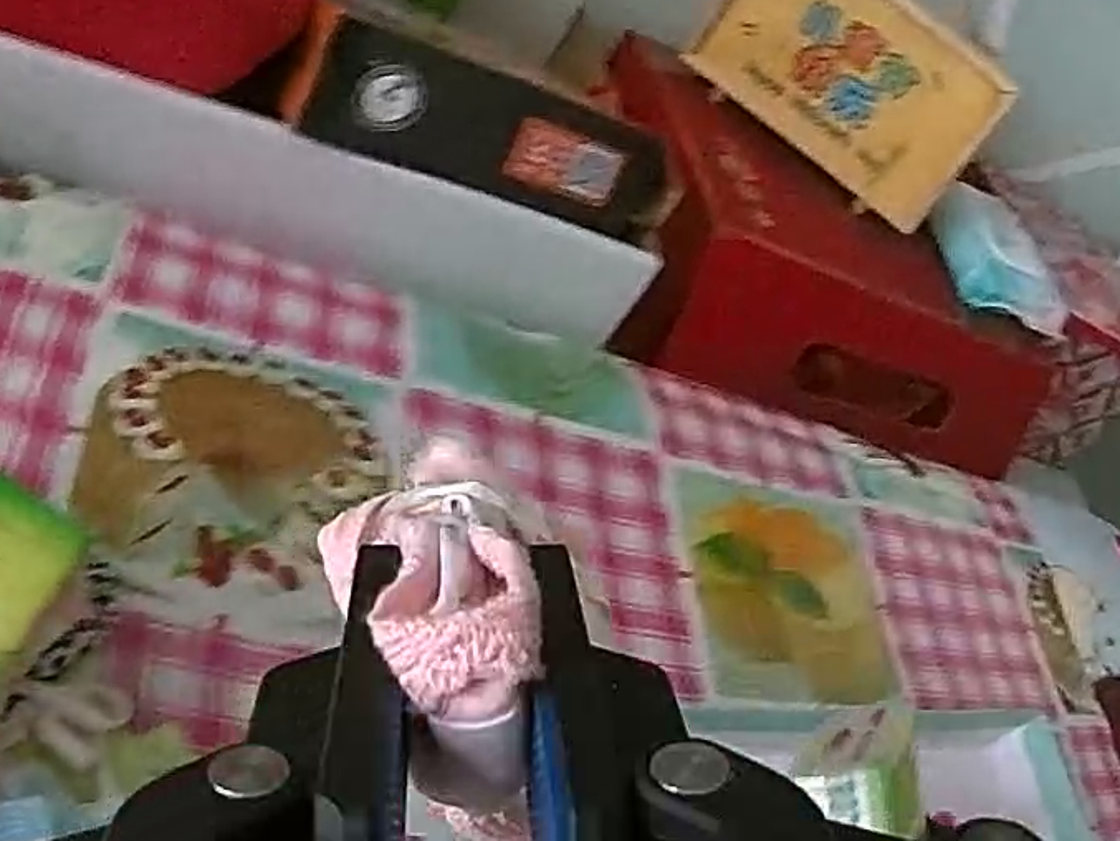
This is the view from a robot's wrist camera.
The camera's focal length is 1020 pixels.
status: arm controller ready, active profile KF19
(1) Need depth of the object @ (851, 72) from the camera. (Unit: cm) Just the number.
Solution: 61.6
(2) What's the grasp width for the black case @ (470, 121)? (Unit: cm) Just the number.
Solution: 5.8
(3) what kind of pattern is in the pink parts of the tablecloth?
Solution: it's a pink and white checked pattern.
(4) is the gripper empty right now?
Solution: no, it's holding something pink and fuzzy.
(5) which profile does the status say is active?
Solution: the active profile is KF19.
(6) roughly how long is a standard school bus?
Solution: around 10 to 12 metres
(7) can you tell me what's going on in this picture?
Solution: a black gripper is holding something soft, pink and fuzzy over a table with a patterned cloth. behind it there's a white box with a black box in it, and a red box with a yellow panel-like thing on top. more clutter sits around the edges of the table.
